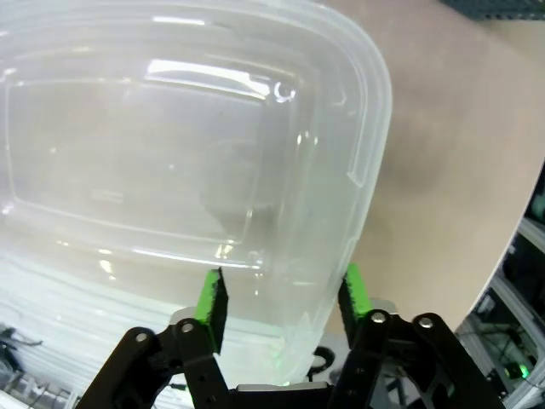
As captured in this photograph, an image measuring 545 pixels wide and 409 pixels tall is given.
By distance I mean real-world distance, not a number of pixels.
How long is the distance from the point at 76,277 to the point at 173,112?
0.192 m

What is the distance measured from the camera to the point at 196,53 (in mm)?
182

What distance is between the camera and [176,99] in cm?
19.5

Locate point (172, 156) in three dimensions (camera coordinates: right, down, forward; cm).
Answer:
(-7.2, -3.9, 21.2)

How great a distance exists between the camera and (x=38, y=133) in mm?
200

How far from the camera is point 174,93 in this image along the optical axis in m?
0.193

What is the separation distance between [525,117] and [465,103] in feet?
0.238

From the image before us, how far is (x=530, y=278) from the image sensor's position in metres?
1.002

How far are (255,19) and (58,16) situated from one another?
0.518 ft

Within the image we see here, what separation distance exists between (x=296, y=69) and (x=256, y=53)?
28 mm

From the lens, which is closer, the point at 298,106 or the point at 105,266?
the point at 298,106

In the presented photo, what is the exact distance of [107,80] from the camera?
0.615ft

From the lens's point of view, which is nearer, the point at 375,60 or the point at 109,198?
the point at 375,60

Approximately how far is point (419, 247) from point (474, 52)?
0.552ft

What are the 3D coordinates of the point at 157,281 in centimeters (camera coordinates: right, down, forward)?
(-10.2, 6.2, 25.6)

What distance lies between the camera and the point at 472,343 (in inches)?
44.84

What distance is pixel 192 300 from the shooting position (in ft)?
0.856

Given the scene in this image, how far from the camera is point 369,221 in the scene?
0.768ft

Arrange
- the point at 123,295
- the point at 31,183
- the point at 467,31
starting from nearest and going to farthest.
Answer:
the point at 467,31
the point at 31,183
the point at 123,295

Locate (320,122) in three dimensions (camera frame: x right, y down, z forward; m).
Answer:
(0.031, -0.058, 0.196)

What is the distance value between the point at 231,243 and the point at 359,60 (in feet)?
0.538

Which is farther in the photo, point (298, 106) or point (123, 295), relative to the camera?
point (123, 295)

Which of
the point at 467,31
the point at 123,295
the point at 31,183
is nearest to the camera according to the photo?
the point at 467,31
